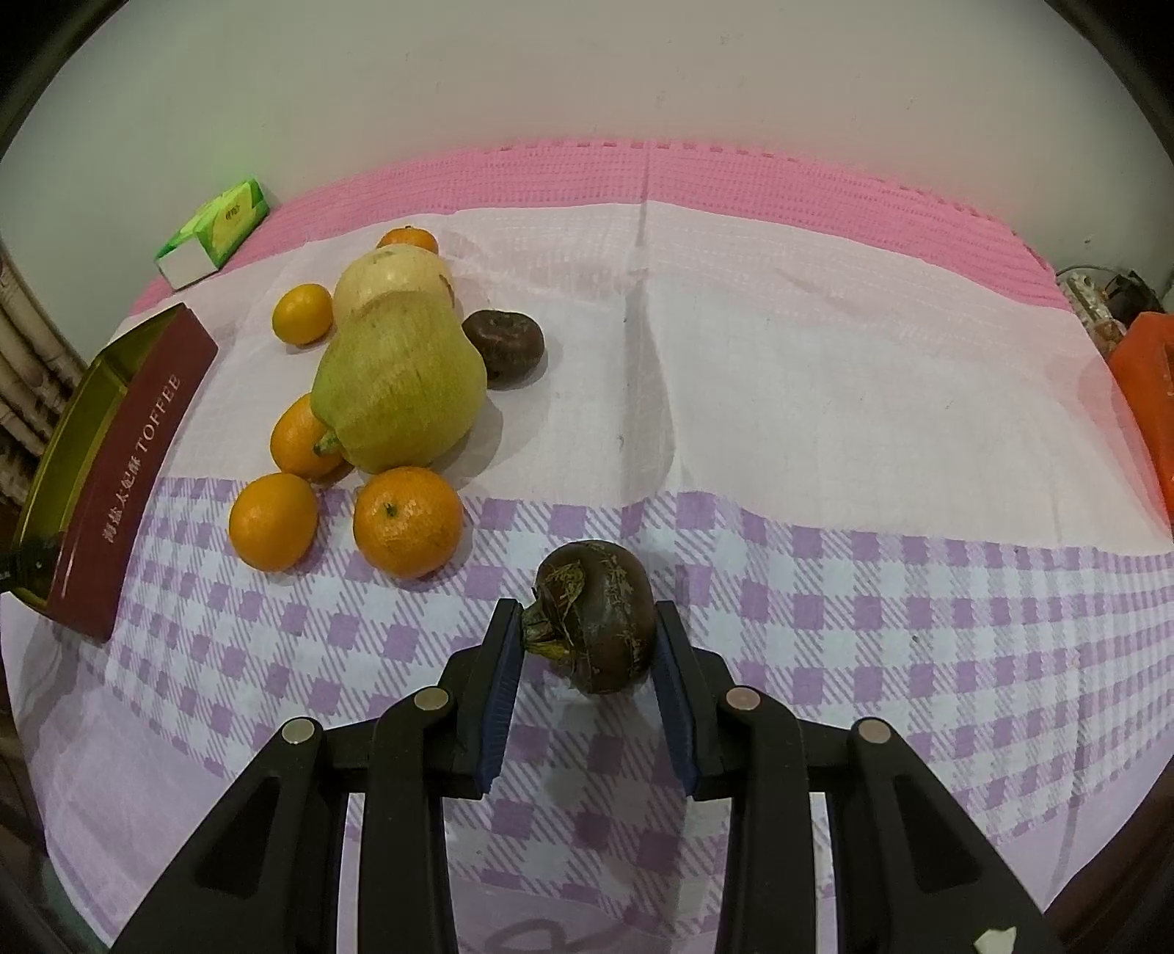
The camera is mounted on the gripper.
The dark brown fruit located at (x=593, y=614) has a width of 3 cm.
